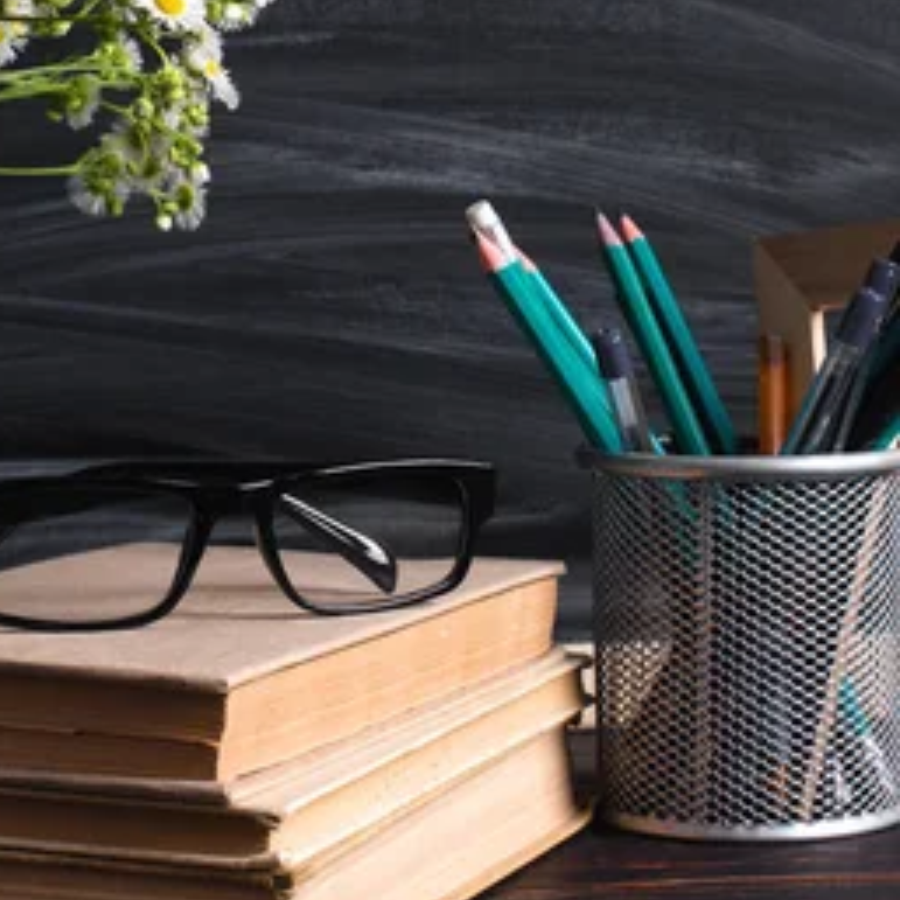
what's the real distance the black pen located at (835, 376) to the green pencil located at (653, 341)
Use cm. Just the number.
5.4
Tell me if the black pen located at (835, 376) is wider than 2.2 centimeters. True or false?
False.
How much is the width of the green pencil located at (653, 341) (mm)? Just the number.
7
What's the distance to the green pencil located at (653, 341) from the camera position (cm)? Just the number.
102.6
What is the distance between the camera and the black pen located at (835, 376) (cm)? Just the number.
99.5
